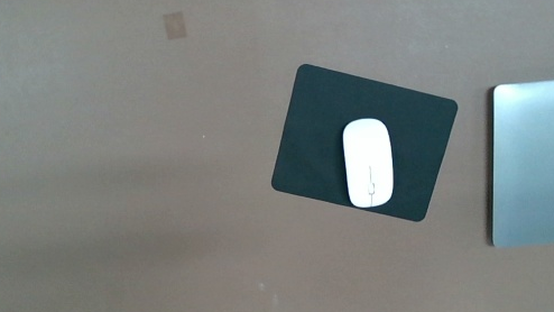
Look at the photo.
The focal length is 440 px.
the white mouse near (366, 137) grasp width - 57 mm
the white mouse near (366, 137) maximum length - 111 mm
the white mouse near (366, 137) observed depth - 534 mm
